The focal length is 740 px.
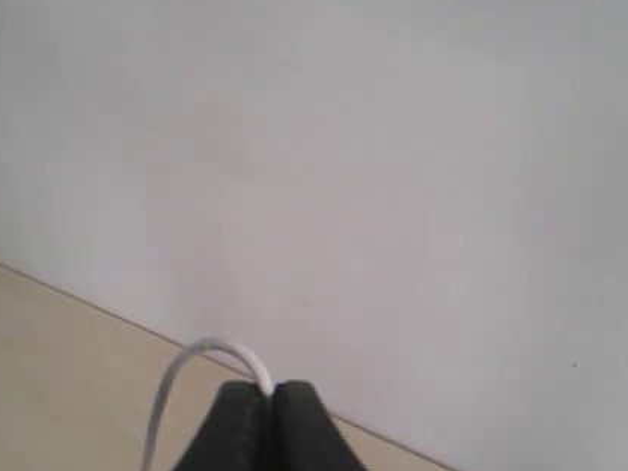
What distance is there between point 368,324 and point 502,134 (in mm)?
228

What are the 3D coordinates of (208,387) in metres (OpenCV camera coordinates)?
(-0.113, 0.163, 0.791)

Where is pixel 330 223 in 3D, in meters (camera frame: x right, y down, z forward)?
(0.014, -0.010, 0.627)

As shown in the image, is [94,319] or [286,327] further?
[94,319]

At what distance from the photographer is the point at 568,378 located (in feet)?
1.891

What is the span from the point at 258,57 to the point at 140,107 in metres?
0.156

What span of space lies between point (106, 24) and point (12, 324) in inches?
16.39

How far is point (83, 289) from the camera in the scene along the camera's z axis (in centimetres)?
90.5

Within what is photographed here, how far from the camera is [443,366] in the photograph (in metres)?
0.640

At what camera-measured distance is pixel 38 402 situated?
2.534ft

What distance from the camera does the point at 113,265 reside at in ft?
2.759

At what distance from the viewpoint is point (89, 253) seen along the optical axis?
0.856 meters

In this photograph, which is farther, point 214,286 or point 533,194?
point 214,286

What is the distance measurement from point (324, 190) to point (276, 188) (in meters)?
0.050

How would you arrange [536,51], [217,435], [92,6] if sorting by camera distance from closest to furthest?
[217,435] → [536,51] → [92,6]

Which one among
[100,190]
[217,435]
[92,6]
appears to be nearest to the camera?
[217,435]

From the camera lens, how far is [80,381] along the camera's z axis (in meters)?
0.798

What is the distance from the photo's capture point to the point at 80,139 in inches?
29.87

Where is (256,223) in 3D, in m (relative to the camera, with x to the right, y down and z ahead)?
(-0.052, -0.011, 0.677)

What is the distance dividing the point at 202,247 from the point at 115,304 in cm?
20.6

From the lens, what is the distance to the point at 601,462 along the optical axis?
60.0 cm

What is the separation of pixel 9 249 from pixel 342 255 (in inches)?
20.93

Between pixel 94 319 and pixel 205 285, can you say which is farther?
pixel 94 319
